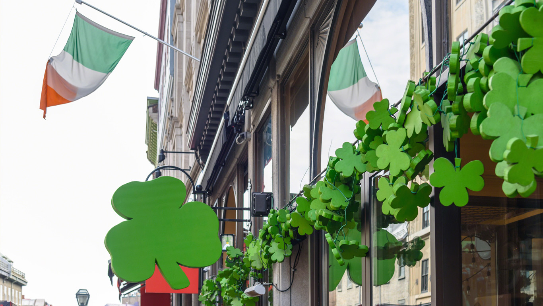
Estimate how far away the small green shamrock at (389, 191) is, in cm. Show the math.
Endpoints: (402, 175), (390, 214)
Real size ~ 23.1 cm
Apparent size = sqrt((402 - 390)**2 + (214 - 175)**2) = 41 px
Focal length ~ 590 px
Depth = focal length * real size / apparent size = 590 * 23.1 / 41 = 332.4 cm
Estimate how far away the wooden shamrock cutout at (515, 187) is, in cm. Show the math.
Endpoints: (496, 174), (533, 174)
Real size ~ 13.7 cm
Apparent size = 533 - 496 = 37 px
Depth = focal length * real size / apparent size = 590 * 13.7 / 37 = 218.5 cm
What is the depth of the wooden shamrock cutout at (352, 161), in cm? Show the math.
Endpoints: (346, 142), (346, 177)
Real size ~ 26.0 cm
Apparent size = 177 - 142 = 35 px
Depth = focal length * real size / apparent size = 590 * 26.0 / 35 = 438.3 cm
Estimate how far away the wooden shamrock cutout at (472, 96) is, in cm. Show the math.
Endpoints: (471, 77), (474, 112)
Real size ~ 14.5 cm
Apparent size = sqrt((474 - 471)**2 + (112 - 77)**2) = 35 px
Depth = focal length * real size / apparent size = 590 * 14.5 / 35 = 244.4 cm
